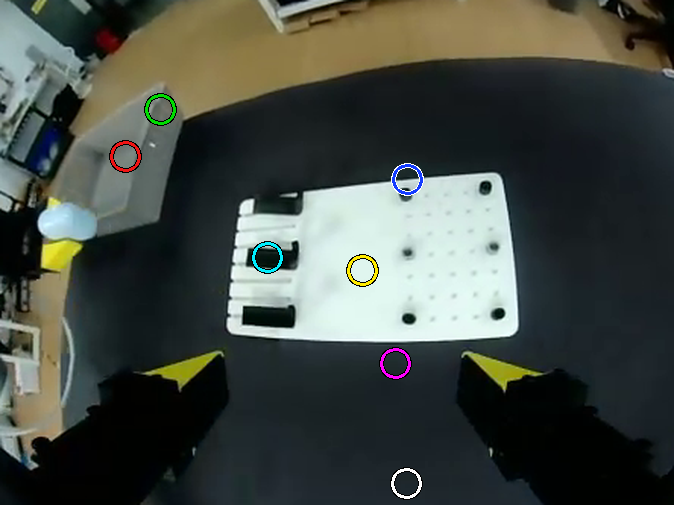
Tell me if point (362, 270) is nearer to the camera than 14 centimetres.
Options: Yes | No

No

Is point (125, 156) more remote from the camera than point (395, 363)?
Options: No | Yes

Yes

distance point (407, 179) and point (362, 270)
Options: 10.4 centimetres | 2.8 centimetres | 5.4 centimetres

10.4 centimetres

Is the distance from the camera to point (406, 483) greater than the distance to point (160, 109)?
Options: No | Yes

No

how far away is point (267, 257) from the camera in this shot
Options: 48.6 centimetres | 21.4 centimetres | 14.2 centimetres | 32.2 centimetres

32.2 centimetres

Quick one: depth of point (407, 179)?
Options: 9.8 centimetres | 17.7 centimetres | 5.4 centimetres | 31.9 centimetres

31.9 centimetres

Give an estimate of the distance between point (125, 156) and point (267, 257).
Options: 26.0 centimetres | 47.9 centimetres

47.9 centimetres

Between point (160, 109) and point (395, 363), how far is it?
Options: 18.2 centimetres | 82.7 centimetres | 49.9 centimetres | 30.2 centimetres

49.9 centimetres

